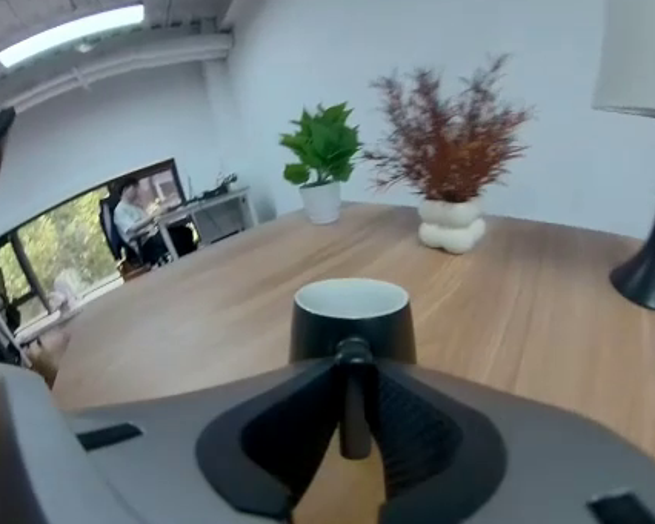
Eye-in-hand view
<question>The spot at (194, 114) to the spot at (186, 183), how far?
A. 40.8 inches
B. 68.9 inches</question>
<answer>A</answer>
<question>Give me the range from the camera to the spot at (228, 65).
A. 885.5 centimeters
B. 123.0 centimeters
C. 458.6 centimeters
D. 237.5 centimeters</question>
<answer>D</answer>
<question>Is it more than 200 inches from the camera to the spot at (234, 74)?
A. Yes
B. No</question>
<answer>B</answer>
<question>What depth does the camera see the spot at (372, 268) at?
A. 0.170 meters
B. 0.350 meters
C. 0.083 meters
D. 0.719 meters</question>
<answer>B</answer>
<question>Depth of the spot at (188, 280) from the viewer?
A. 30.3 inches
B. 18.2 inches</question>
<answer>B</answer>
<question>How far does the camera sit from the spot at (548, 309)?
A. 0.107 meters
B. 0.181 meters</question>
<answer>B</answer>
